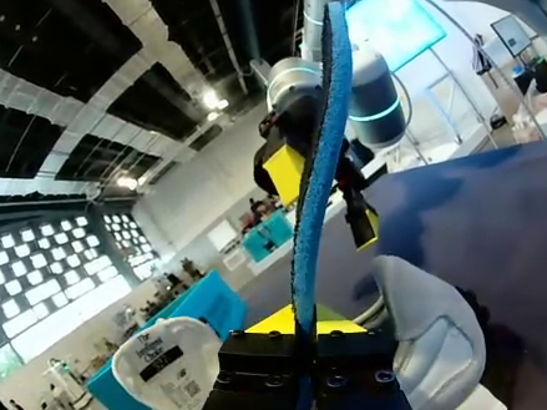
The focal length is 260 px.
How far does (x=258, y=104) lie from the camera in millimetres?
7181

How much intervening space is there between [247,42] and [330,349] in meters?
7.30

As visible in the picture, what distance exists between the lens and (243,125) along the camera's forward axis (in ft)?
23.76

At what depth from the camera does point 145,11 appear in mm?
3603

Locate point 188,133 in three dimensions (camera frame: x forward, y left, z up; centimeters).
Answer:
(750.8, 260.0, 211.8)

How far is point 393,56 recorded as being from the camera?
5.333 feet

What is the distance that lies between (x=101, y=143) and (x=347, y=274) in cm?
762.1

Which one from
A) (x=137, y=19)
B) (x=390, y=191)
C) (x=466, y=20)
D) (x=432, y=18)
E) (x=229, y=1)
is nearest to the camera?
(x=390, y=191)

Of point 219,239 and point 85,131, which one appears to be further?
point 219,239

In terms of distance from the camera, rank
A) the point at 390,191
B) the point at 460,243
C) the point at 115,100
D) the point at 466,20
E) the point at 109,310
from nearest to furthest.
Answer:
the point at 460,243 < the point at 390,191 < the point at 466,20 < the point at 115,100 < the point at 109,310

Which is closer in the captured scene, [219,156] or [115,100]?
[115,100]

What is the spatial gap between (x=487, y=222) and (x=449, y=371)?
243mm

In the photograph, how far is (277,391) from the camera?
63mm

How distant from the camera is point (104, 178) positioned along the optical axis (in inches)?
279.63

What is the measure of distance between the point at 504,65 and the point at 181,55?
6.07 m

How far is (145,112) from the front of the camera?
633.3 centimetres

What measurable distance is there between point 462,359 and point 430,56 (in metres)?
3.48

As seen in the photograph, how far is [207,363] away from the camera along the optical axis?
0.494 feet

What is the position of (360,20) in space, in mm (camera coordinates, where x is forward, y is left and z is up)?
(1610, -631, 1451)

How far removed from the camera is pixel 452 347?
3.47 inches

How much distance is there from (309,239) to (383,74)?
384 mm

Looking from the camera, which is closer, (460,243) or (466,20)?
(460,243)

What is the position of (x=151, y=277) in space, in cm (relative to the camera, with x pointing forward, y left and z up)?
(722.4, 376.5, -216.2)
